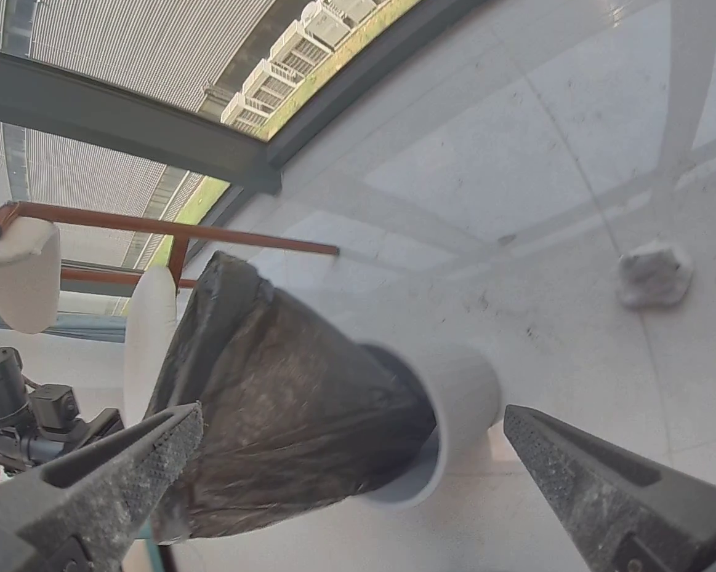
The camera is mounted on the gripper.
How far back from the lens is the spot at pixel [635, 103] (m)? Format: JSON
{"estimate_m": 0.358}

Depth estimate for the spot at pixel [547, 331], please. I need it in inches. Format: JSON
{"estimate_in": 18.2}

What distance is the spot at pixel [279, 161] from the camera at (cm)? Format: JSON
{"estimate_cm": 98.2}

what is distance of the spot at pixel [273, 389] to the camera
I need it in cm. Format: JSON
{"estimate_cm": 26.4}

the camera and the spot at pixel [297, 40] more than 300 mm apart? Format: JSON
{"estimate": true}

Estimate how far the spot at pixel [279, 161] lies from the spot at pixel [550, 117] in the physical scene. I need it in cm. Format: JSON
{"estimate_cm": 80.2}

